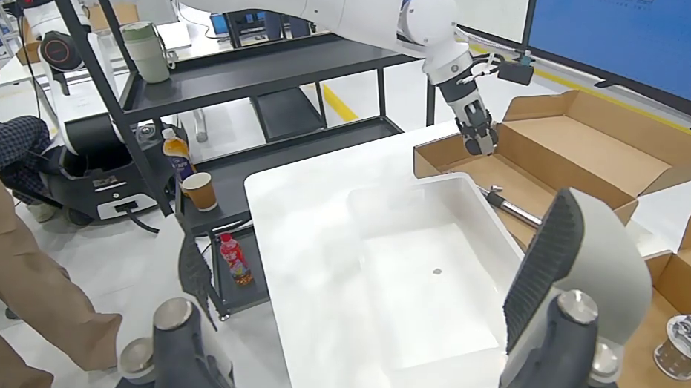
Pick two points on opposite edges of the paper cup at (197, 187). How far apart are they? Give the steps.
Real span ≈ 11.7 cm
Endpoints: (194, 173), (202, 210)
Span in the image = √((202 - 194)² + (210 - 173)²) = 38 px
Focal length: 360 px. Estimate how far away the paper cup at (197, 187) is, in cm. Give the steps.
Depth = focal length · real span / span in the image = 360 · 11.7 / 38 = 110.8 cm
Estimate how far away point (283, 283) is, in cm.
51.0
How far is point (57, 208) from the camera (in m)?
1.697
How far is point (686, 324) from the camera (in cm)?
37.1
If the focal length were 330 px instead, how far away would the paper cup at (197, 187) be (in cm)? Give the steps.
Depth = focal length · real span / span in the image = 330 · 11.7 / 38 = 101.6 cm
